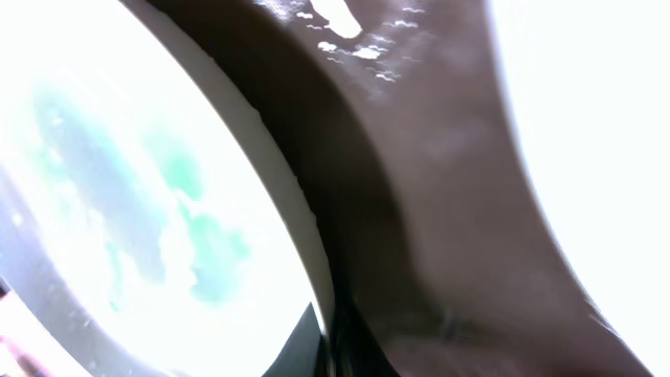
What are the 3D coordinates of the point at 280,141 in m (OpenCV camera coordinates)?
(-0.013, -0.011, 0.082)

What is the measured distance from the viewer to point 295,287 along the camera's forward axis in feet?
0.319

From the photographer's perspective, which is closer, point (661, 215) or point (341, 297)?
point (661, 215)

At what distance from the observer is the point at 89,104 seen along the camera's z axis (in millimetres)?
110

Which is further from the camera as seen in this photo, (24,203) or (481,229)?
(24,203)

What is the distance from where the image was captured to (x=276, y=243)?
0.094 meters

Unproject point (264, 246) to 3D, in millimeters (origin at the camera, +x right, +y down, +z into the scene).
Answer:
(-19, 17, 97)

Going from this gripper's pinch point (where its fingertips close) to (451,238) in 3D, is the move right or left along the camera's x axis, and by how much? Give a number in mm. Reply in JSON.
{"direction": "right", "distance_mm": 26}

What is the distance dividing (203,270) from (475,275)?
88mm

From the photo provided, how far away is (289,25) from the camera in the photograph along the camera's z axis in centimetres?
6.8

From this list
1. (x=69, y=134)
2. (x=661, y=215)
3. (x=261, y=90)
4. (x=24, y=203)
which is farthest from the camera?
(x=24, y=203)

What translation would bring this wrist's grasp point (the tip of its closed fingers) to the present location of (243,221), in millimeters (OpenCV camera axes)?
(-25, -25, 3)

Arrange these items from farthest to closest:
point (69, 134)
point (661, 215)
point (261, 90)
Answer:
point (69, 134), point (261, 90), point (661, 215)

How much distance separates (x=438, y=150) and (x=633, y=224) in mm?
33

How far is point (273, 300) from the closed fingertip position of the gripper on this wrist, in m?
0.020

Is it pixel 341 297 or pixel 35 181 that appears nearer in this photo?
pixel 341 297

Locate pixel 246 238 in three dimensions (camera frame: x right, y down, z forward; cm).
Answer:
(-2.5, 1.5, 10.0)

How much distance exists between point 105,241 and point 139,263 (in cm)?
1.9

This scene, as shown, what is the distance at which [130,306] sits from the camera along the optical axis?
144mm

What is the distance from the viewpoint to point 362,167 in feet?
0.244

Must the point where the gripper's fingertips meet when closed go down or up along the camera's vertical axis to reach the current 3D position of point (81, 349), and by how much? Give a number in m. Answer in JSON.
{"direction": "down", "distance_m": 0.038}

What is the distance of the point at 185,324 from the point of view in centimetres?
13.4

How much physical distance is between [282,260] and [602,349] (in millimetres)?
74

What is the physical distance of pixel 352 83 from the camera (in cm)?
6.7

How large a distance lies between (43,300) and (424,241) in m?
0.176

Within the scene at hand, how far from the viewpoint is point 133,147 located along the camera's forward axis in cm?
10.8

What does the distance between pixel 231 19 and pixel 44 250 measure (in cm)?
15.4
